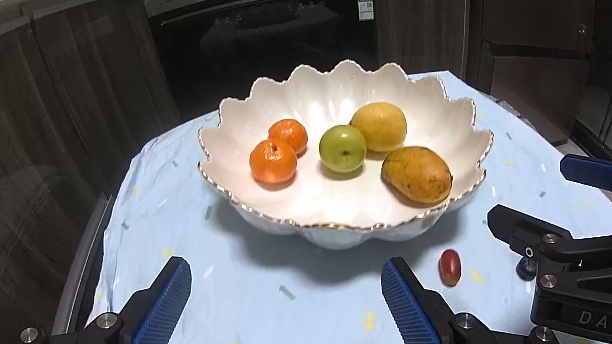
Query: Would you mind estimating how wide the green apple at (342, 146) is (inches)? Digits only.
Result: 1.8
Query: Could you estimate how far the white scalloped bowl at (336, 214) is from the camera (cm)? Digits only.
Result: 26.3
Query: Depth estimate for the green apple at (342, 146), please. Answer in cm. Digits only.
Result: 28.2
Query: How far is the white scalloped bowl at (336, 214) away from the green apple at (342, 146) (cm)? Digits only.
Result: 6.6
